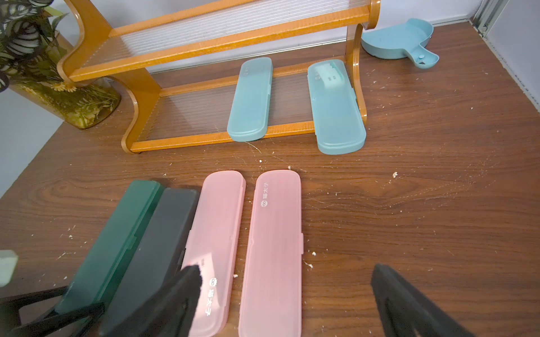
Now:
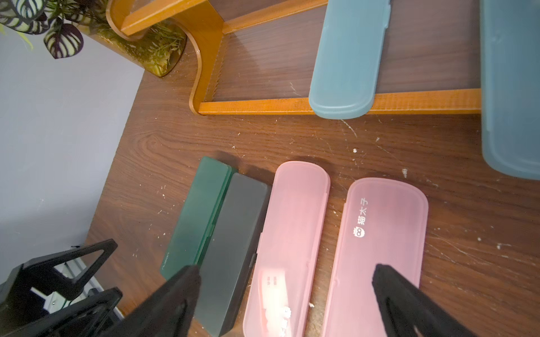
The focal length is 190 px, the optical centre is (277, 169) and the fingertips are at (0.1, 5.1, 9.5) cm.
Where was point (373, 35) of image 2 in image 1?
[263, 96]
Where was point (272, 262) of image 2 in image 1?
[200, 251]
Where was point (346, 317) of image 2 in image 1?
[260, 264]
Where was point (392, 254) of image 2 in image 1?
[284, 210]
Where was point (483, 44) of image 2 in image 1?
[310, 101]
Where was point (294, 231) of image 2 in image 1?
[219, 218]
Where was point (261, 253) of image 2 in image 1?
[189, 247]
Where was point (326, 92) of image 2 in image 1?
[238, 125]
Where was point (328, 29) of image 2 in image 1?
[238, 93]
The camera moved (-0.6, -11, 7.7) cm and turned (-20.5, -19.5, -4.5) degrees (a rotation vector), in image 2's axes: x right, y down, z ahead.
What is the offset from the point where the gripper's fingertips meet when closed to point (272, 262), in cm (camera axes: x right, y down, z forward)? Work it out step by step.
Match in image 1: (200, 251)
Lens distortion: small
Without the rotation = (200, 251) rotated by (20.5, 19.5, 4.5) degrees = (269, 172)
Disparity in y = 172 − 262 = -90 px
Pixels from centre = 172 − 169 = 3 px
Depth = (focal length × move down − pixels from centre × move ahead) / disparity = (190 × (-11) − 3 × 7.7) / (-90) = (-2090 − 23.1) / (-90) = -2113.1 / (-90) = 23.5 cm
Right of the camera ≈ -0.5 cm
Down from the camera ≈ 10.8 cm
From the fingertips = (right, down, depth) − fingertips = (-0.5, 10.8, 23.5) − (0.1, 5.1, 9.5) = (-0.6, 5.7, 14.0) cm
If I closed now, would that point be between the fingertips? no
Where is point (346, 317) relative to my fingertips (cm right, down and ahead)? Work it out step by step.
Match in image 1: (260, 264)
Lens distortion: small
Without the rotation = (260, 264) rotated by (20.5, 19.5, 4.5) degrees = (320, 191)
Disparity in y = 191 − 317 = -126 px
Pixels from centre = 191 − 169 = 22 px
Depth = (focal length × move down − pixels from centre × move ahead) / disparity = (190 × (-11) − 22 × 7.7) / (-126) = (-2090 − 169.4) / (-126) = -2259.4 / (-126) = 17.9 cm
Right of the camera ≈ 6.5 cm
Down from the camera ≈ 13.1 cm
From the fingertips = (right, down, depth) − fingertips = (6.5, 13.1, 17.9) − (0.1, 5.1, 9.5) = (6.4, 8.0, 8.4) cm
If I closed now, would that point be between the fingertips? no
